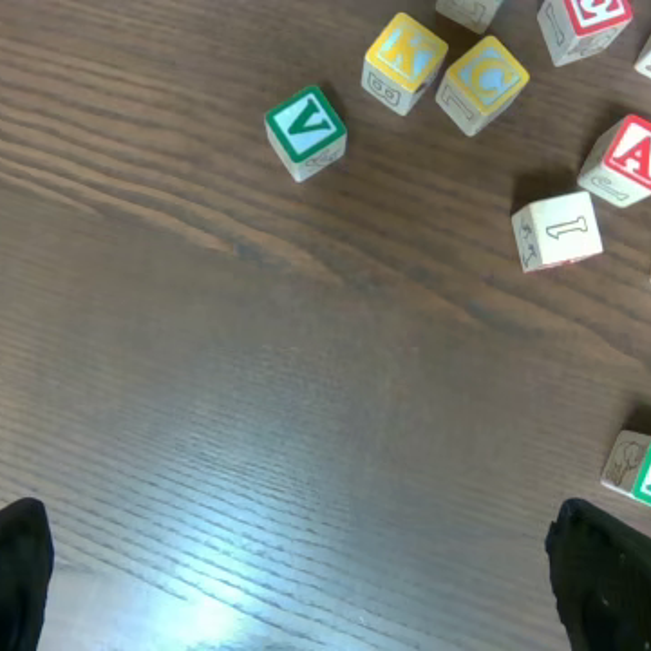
1. What distance along the pointing axis separates the jaws from the block?
about 0.212 m
2. Does the block appear on the left or right relative to the tool tip?
right
3. From the hand camera, give the block's vertical offset from the gripper centerline.
0.023 m up
